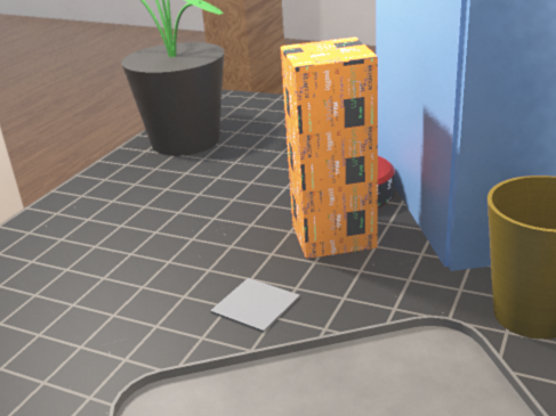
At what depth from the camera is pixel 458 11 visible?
52.4 centimetres

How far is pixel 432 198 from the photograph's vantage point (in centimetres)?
64.2

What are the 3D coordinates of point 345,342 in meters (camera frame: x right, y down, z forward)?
(0.053, 0.107, 0.539)

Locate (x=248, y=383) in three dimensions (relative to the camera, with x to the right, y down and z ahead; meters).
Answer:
(-0.022, 0.132, 0.505)

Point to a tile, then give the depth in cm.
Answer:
(255,304), 59.2 cm

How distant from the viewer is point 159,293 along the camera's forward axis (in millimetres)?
622

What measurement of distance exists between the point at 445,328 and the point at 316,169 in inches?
7.02

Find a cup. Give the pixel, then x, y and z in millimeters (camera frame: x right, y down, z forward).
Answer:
(541,258), at (187, 36, 488)

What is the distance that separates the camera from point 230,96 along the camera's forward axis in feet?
3.586

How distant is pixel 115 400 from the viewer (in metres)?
0.486

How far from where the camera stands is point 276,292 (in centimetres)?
60.7

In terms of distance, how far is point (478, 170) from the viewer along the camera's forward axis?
57.7cm

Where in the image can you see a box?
(332,145)

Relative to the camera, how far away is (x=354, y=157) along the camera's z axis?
2.015 ft
